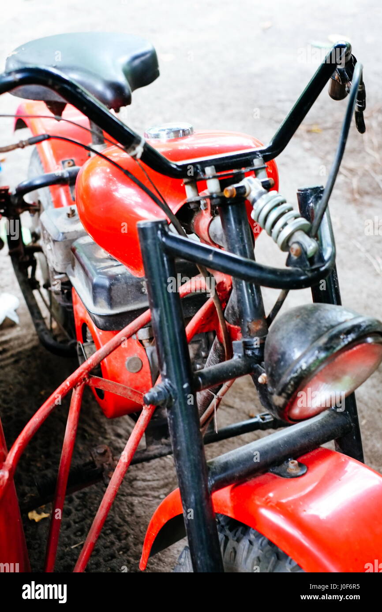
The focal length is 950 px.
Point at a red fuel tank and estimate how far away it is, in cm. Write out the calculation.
Position in the image: (130, 202)
Edge pixels: (84, 224), (245, 134)
Apparent size = √((245 − 84)² + (224 − 134)²) = 184 px
True size ≈ 26.7 cm
Depth = focal length × true size / apparent size = 950 × 26.7 / 184 = 137.9 cm
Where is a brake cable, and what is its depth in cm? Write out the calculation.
Position in the image: (339, 150)
Edge pixels: (313, 237), (361, 64)
Apparent size = √((361 − 313)² + (237 − 64)²) = 180 px
True size ≈ 21.6 cm
Depth = focal length × true size / apparent size = 950 × 21.6 / 180 = 114.0 cm
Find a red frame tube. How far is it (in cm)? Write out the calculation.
Position in the image: (64, 476)
Edge pixels: (47, 571), (80, 384)
Apparent size = √((80 − 47)² + (571 − 384)²) = 190 px
True size ≈ 29.0 cm
Depth = focal length × true size / apparent size = 950 × 29.0 / 190 = 145.0 cm
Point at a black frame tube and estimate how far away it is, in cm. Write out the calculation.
Position in the image: (181, 401)
Edge pixels: (149, 223), (208, 570)
Apparent size = √((208 − 149)² + (570 − 223)²) = 352 px
True size ≈ 43.7 cm
Depth = focal length × true size / apparent size = 950 × 43.7 / 352 = 117.9 cm
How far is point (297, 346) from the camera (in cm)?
110.8
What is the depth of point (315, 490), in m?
1.224
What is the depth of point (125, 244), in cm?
139.7
